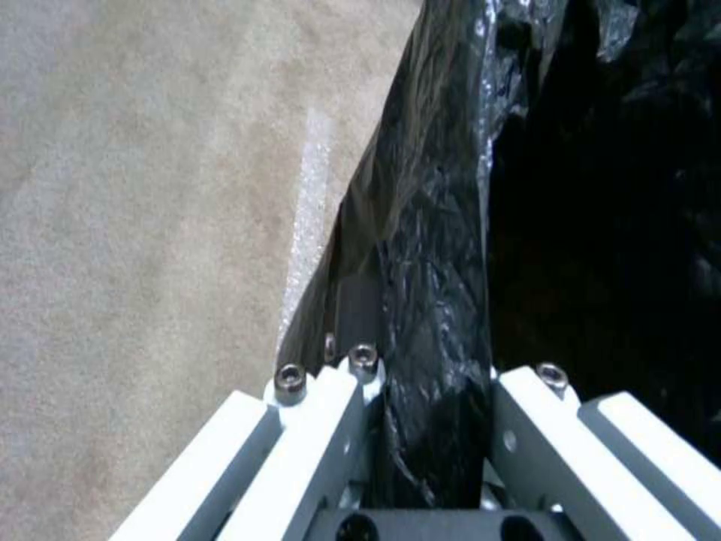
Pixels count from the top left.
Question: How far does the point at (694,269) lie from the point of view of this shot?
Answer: 7.5 inches

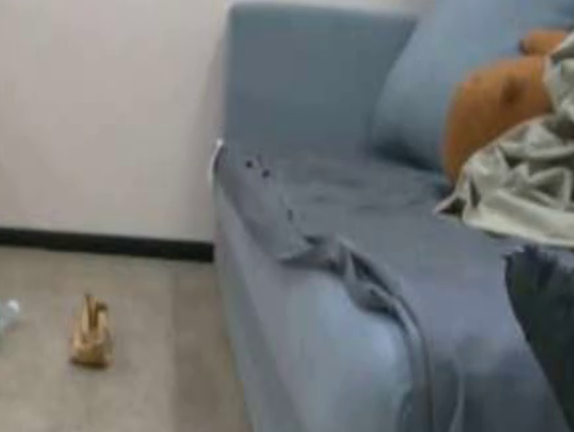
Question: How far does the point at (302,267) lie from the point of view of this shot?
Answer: 25.6 inches

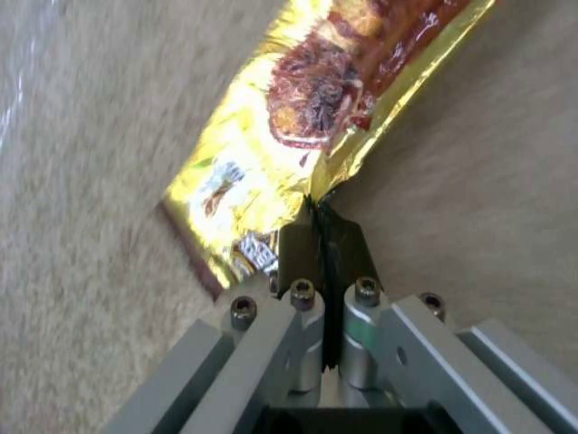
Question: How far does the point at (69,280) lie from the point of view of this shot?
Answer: 8.5 inches

